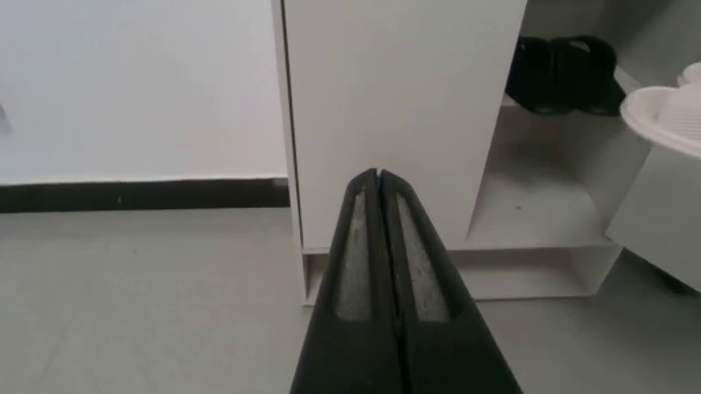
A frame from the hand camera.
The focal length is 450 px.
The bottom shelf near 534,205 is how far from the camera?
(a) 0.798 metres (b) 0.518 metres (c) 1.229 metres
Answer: a
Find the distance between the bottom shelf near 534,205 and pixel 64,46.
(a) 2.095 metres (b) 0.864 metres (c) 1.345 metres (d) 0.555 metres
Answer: b
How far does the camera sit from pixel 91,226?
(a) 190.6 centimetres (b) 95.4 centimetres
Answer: b
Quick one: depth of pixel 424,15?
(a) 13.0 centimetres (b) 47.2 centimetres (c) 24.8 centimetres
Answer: b
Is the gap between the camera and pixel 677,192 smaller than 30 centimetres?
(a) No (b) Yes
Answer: a
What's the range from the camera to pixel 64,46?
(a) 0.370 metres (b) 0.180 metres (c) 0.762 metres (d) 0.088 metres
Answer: c
